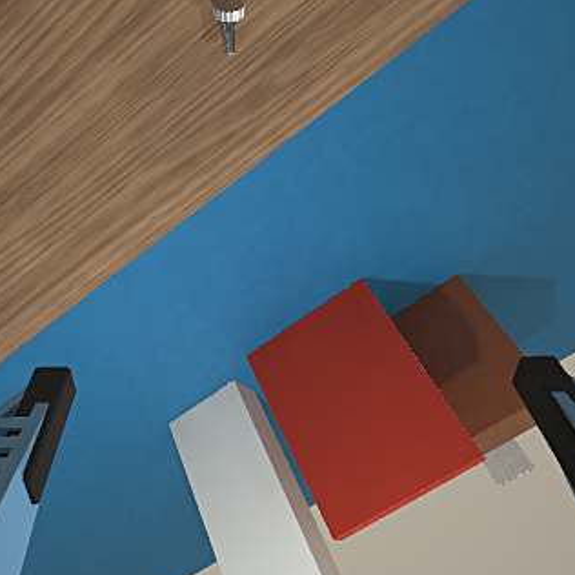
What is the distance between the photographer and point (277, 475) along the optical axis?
220.8 centimetres

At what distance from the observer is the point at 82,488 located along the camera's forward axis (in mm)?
2639

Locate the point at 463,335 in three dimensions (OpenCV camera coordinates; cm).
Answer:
(74.4, 21.4, 247.9)

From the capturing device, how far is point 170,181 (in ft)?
1.43

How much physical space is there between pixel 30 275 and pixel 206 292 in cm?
147.9

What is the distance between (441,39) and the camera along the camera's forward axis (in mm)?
1561

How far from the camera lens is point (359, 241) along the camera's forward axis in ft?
6.85

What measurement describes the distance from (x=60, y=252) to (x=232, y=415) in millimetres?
2040

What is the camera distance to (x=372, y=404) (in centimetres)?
204.9

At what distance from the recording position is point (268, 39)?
0.39 m

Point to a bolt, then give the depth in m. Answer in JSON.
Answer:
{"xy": [228, 15], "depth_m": 0.342}

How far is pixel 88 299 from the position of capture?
1.69 m

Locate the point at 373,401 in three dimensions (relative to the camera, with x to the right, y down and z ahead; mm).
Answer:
(308, 416, 2052)
